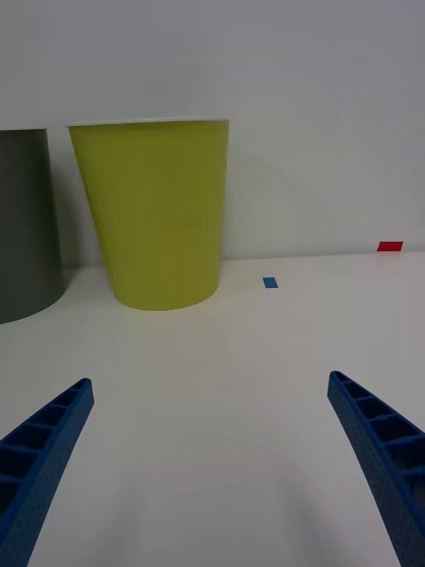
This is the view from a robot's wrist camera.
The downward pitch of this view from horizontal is 25 degrees.
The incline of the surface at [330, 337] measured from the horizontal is 0 degrees.
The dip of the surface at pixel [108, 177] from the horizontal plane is 82 degrees.
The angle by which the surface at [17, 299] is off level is 86 degrees.
